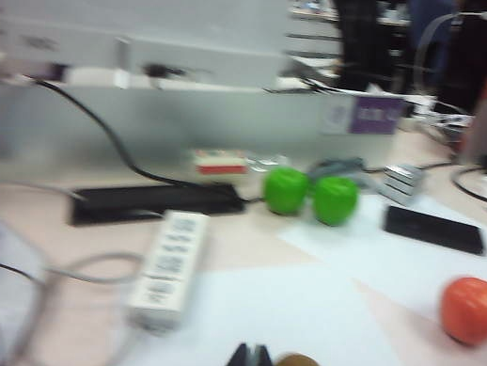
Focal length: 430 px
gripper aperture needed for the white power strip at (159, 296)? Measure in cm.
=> 6.0 centimeters
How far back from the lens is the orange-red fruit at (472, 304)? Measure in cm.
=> 48.0 centimeters
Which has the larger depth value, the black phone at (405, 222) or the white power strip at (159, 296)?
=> The black phone
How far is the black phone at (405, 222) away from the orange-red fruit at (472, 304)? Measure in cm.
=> 26.2 centimeters
